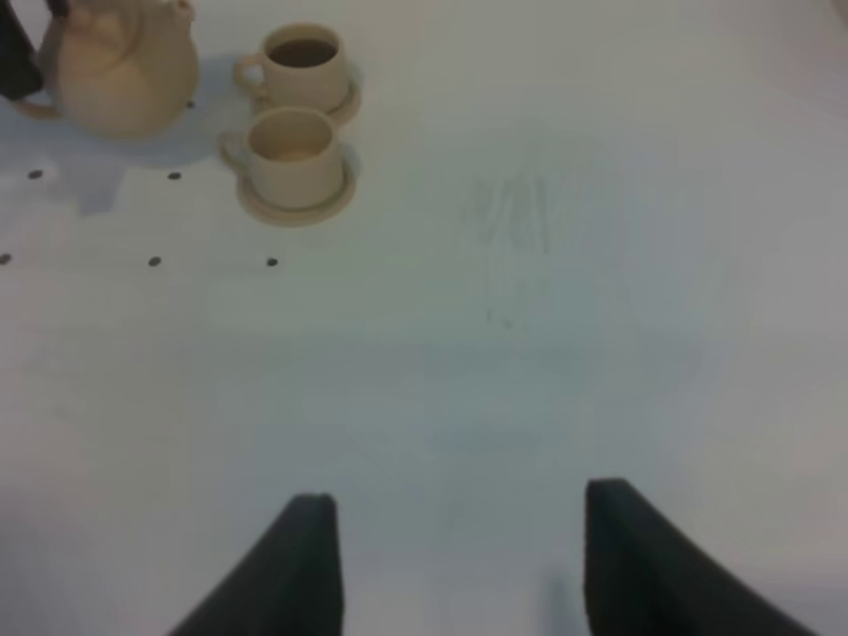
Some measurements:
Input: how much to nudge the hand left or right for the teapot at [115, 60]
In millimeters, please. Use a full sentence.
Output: Relative to the jaws, the side-to-side position of the teapot at [115, 60] is 179 mm to the left.
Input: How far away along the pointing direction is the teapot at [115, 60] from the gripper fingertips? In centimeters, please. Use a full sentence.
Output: The forward offset of the teapot at [115, 60] from the gripper's fingertips along the tool axis is 38.9 cm.
